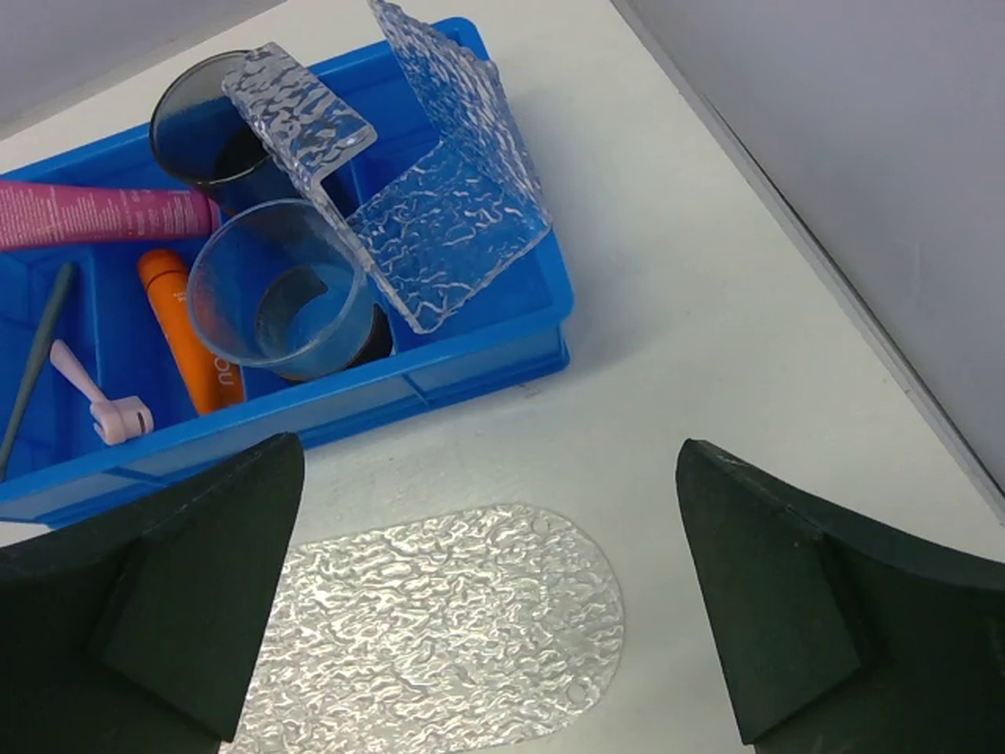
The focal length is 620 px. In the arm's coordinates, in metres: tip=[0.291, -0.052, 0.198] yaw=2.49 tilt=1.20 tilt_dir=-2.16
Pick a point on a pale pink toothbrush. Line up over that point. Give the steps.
Pale pink toothbrush: pixel (123, 420)
Spot straight below the gripper: (548, 527)
Gap right in the image ≈ -0.193 m
Gap up in the image ≈ 0.042 m
Image right, in the arm's axes = (cos(yaw), sin(yaw)) = (cos(2.49), sin(2.49)) = (-0.795, 0.606)
Image up, in the arm's axes = (-sin(yaw), cos(yaw)) = (-0.606, -0.795)
Move = gap right · image right + gap up · image up = -0.193 · (-0.795, 0.606) + 0.042 · (-0.606, -0.795) = (0.128, -0.150) m
Goal = tip + move = (0.291, -0.052) + (0.128, -0.150) = (0.419, -0.202) m
Distance to move = √(0.128² + (-0.150)²) = 0.197 m
Lined up to begin with (within 0.02 m)? 0.197 ≥ 0.02, so no
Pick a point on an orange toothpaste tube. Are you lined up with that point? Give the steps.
Orange toothpaste tube: pixel (211, 377)
Spot straight below the gripper: (548, 527)
Gap right in the image ≈ -0.191 m
Gap up in the image ≈ 0.083 m
Image right, in the arm's axes = (cos(yaw), sin(yaw)) = (cos(2.49), sin(2.49)) = (-0.795, 0.606)
Image up, in the arm's axes = (-sin(yaw), cos(yaw)) = (-0.606, -0.795)
Move = gap right · image right + gap up · image up = -0.191 · (-0.795, 0.606) + 0.083 · (-0.606, -0.795) = (0.102, -0.182) m
Goal = tip + move = (0.291, -0.052) + (0.102, -0.182) = (0.393, -0.234) m
Distance to move = √(0.102² + (-0.182)²) = 0.209 m
Lined up (within 0.02 m)? 0.209 ≥ 0.02, so no
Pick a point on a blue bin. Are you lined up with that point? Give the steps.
Blue bin: pixel (504, 341)
Spot straight below the gripper: (548, 527)
Gap right in the image ≈ -0.013 m
Gap up in the image ≈ 0.076 m
Image right, in the arm's axes = (cos(yaw), sin(yaw)) = (cos(2.49), sin(2.49)) = (-0.795, 0.606)
Image up, in the arm's axes = (-sin(yaw), cos(yaw)) = (-0.606, -0.795)
Move = gap right · image right + gap up · image up = -0.013 · (-0.795, 0.606) + 0.076 · (-0.606, -0.795) = (-0.036, -0.068) m
Goal = tip + move = (0.291, -0.052) + (-0.036, -0.068) = (0.255, -0.120) m
Distance to move = √((-0.036)² + (-0.068)²) = 0.077 m
Lined up (within 0.02 m)? 0.077 ≥ 0.02, so no
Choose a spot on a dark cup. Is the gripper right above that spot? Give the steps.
Dark cup: pixel (204, 145)
Spot straight below the gripper: (548, 527)
Gap right in the image ≈ -0.180 m
Gap up in the image ≈ 0.200 m
Image right, in the arm's axes = (cos(yaw), sin(yaw)) = (cos(2.49), sin(2.49)) = (-0.795, 0.606)
Image up, in the arm's axes = (-sin(yaw), cos(yaw)) = (-0.606, -0.795)
Move = gap right · image right + gap up · image up = -0.180 · (-0.795, 0.606) + 0.200 · (-0.606, -0.795) = (0.022, -0.268) m
Goal = tip + move = (0.291, -0.052) + (0.022, -0.268) = (0.313, -0.320) m
Distance to move = √(0.022² + (-0.268)²) = 0.269 m
Lined up (within 0.02 m)? 0.269 ≥ 0.02, so no
